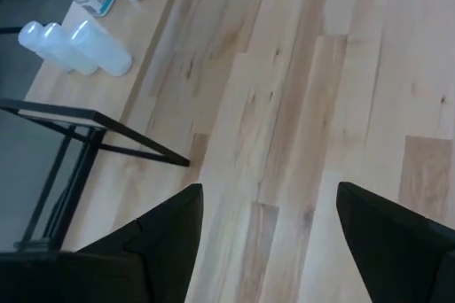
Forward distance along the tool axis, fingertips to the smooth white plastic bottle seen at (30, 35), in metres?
approximately 0.257 m
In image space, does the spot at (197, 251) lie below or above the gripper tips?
below
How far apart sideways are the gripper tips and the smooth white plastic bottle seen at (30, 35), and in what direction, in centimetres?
25.8 cm to the left
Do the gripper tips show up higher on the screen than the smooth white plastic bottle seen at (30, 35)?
no
